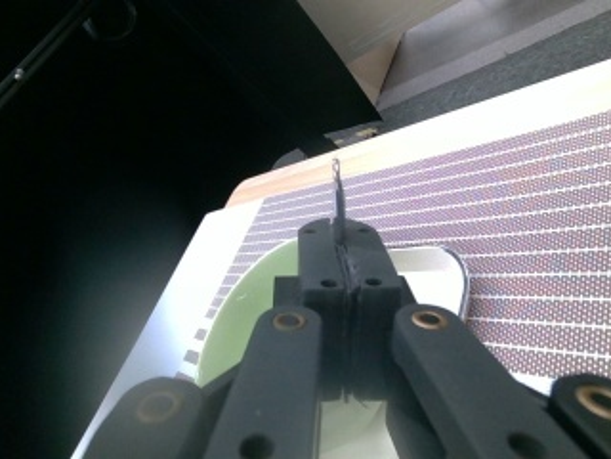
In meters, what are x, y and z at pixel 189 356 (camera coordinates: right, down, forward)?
(-0.112, 0.123, 0.399)

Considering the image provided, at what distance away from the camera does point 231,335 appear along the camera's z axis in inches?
10.43

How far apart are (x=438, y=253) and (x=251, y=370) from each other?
196 millimetres

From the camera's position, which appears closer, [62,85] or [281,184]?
[281,184]

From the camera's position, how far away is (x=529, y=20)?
4.698ft

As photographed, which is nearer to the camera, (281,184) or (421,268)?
(421,268)

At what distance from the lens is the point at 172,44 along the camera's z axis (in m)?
1.370

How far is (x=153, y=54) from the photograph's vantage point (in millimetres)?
1324

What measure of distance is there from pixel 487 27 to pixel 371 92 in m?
0.508

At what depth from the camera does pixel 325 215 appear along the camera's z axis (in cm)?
37.2

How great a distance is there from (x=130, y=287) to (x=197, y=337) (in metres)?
0.911

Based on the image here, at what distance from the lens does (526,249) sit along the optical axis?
220 mm

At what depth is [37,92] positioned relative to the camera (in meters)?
1.102

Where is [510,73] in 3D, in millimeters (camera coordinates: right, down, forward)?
(659, -500, 1337)

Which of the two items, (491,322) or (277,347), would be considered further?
(491,322)

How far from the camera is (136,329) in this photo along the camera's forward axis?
4.005 feet

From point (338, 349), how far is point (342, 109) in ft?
4.702
